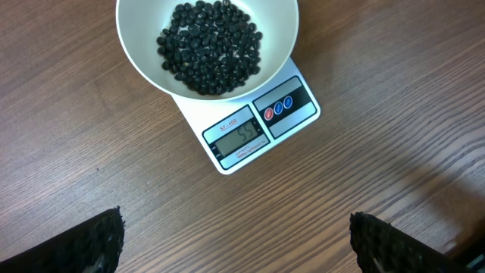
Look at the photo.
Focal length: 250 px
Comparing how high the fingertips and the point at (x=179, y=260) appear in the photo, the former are higher.
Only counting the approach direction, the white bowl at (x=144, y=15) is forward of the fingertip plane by 21 centimetres.
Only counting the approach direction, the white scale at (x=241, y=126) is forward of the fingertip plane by 21 centimetres.
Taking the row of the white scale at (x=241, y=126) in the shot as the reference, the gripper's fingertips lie below it.
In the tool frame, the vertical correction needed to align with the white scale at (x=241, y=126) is 5 centimetres down.
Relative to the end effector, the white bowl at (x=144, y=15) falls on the left.
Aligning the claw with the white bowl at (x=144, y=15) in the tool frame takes 10 centimetres left and 7 centimetres up.
